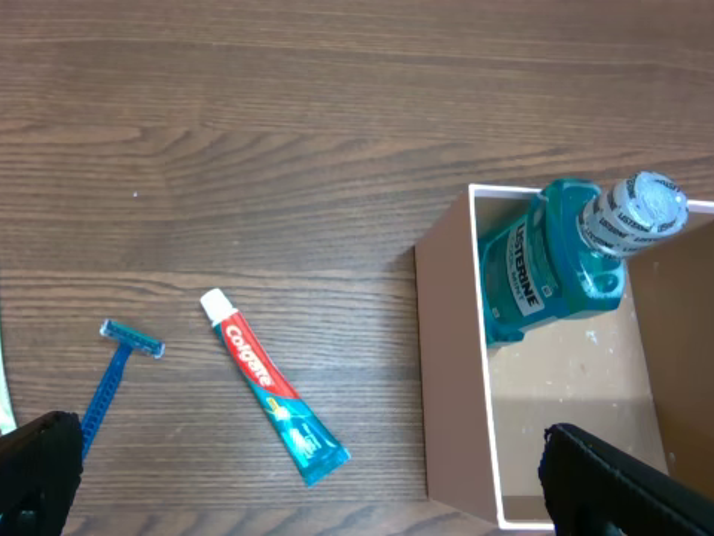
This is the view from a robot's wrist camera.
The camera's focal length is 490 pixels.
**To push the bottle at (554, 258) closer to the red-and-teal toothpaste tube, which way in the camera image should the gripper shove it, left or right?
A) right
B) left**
B

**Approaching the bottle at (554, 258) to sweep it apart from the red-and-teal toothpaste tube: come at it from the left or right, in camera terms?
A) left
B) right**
A

